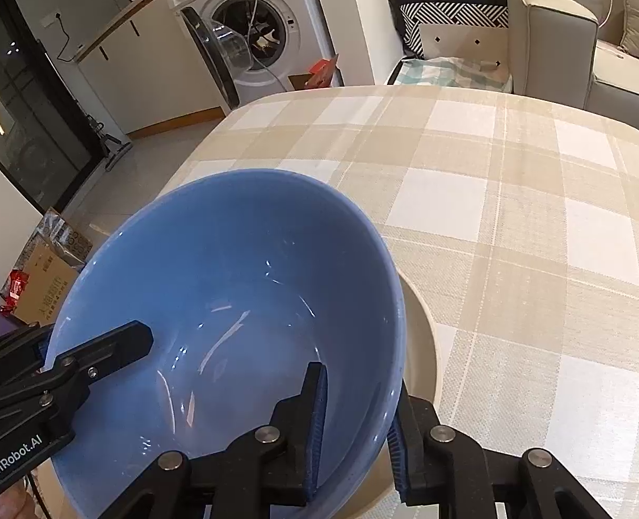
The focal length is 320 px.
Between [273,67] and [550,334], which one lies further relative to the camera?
[273,67]

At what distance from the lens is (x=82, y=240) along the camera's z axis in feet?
4.182

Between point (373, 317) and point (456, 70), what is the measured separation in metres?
1.474

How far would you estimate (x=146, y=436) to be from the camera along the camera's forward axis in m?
0.136

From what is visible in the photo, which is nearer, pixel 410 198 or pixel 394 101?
pixel 410 198

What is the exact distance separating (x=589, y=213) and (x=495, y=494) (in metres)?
0.265

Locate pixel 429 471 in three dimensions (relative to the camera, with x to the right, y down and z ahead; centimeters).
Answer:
(2.5, 5.0, 6.0)

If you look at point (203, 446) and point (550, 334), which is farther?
point (550, 334)

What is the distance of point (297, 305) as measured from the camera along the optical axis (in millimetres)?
166

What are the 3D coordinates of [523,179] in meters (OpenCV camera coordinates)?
(0.184, -0.079, 0.246)

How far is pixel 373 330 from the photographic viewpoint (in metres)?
0.105

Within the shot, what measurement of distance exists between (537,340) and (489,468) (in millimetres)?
148

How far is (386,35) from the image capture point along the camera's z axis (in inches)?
43.63

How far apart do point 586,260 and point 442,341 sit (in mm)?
138

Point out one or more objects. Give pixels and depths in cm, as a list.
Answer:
- plate [423,347]: 16.3 cm
- tablecloth [547,247]: 20.2 cm
- bowl [242,268]: 17.6 cm

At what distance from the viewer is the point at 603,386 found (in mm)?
132

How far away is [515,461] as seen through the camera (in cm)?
5.9

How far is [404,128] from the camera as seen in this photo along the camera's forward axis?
1.096 ft
